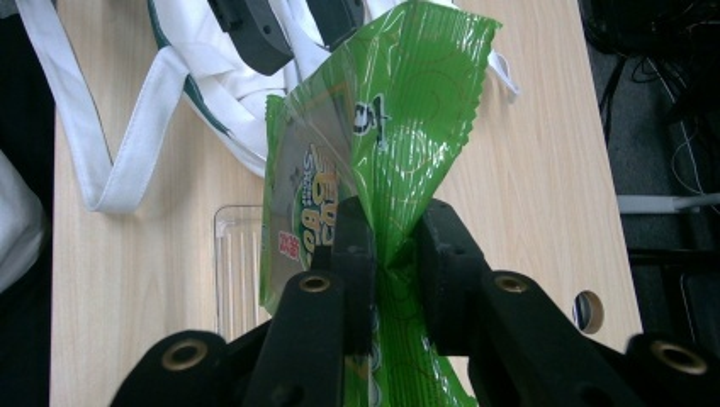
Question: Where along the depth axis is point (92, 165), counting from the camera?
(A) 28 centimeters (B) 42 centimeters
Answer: A

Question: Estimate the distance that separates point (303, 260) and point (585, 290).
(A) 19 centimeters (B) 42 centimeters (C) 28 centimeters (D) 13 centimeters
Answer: B

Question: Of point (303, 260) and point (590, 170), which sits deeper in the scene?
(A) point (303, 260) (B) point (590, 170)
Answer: B

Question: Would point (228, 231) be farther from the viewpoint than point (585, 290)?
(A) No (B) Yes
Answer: A

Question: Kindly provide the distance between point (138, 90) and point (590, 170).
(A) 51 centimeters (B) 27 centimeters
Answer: A

